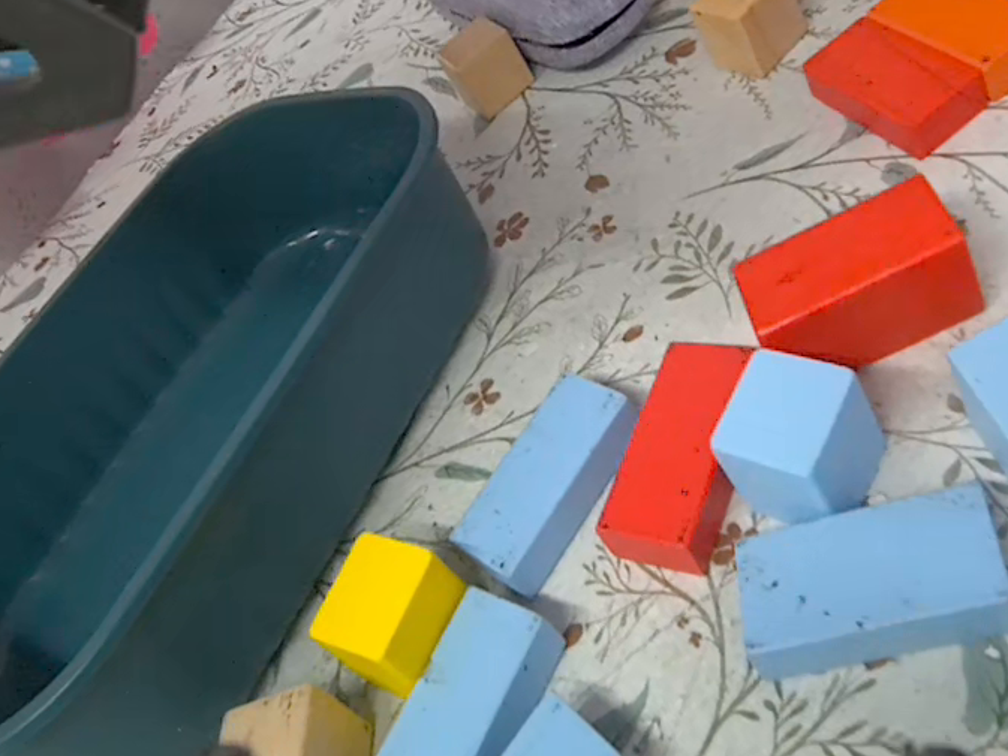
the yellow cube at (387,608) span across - 33 millimeters
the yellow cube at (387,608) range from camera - 271 millimeters
